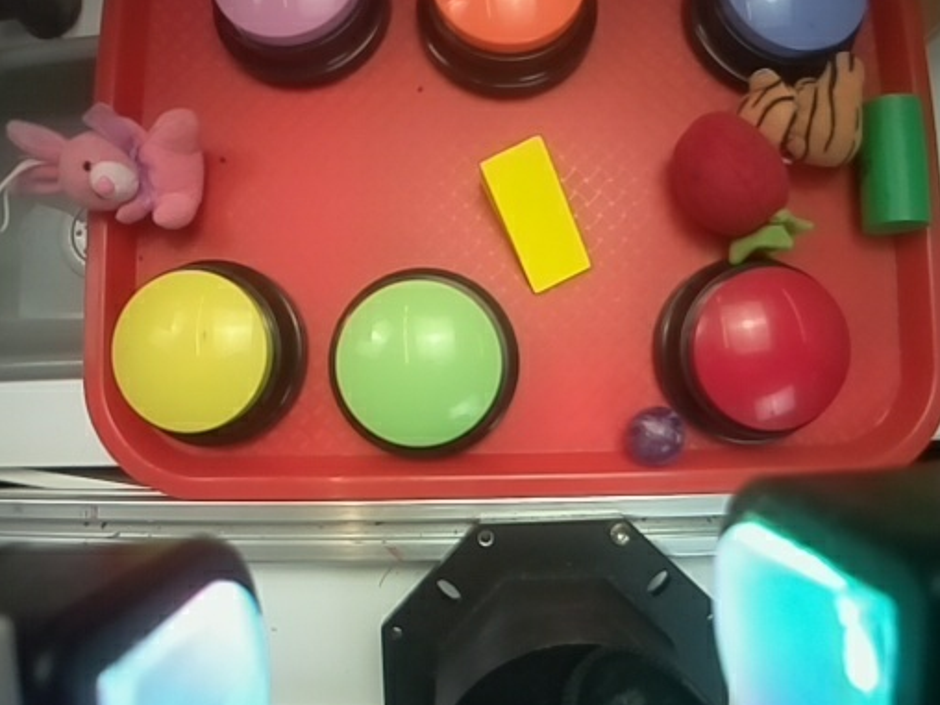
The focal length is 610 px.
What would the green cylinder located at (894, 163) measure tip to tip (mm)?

Around 63 mm.

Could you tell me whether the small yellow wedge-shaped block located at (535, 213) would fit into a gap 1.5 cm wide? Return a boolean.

False

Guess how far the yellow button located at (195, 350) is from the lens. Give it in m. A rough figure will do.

Around 0.26 m.

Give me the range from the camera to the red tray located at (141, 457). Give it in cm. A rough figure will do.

Around 28 cm.

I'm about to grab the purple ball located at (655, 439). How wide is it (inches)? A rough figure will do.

Around 1 in.

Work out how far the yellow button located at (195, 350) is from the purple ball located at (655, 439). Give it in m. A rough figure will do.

Around 0.20 m.

